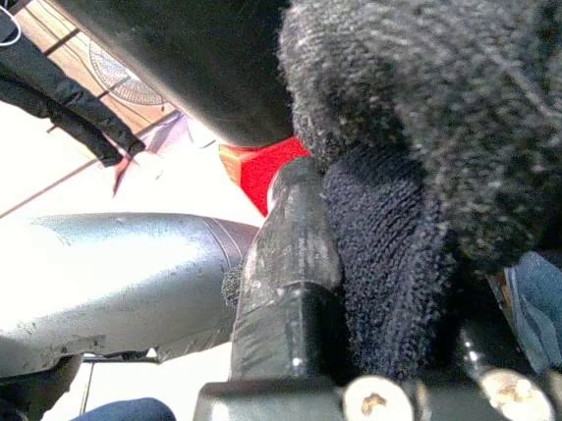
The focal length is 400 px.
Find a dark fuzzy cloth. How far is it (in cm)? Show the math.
Pixel: (391, 230)
Opposite edges: (344, 270), (450, 252)
Span in pixels = √((450 - 344)² + (270 - 252)²) = 108 px
Real span ≈ 1.5 cm
Distance from the camera = focal length · real span / span in pixels = 400 · 1.5 / 108 = 5.6 cm
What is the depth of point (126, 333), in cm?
22.3
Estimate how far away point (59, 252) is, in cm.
20.9
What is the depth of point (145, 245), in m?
0.24
